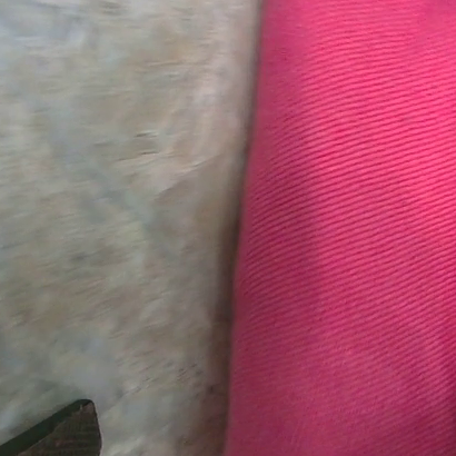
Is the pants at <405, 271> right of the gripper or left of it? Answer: right
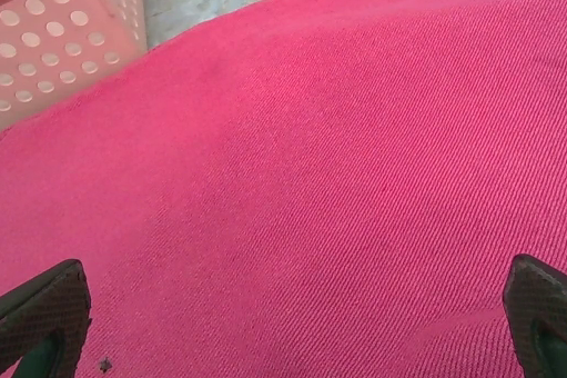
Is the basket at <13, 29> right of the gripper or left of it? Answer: left
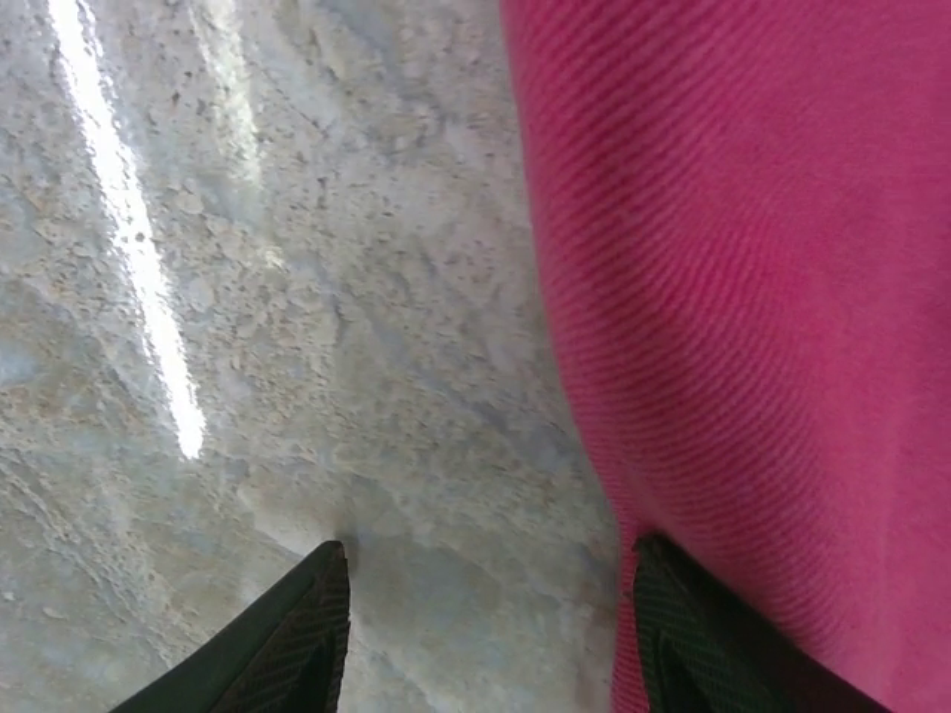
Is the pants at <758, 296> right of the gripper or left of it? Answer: right
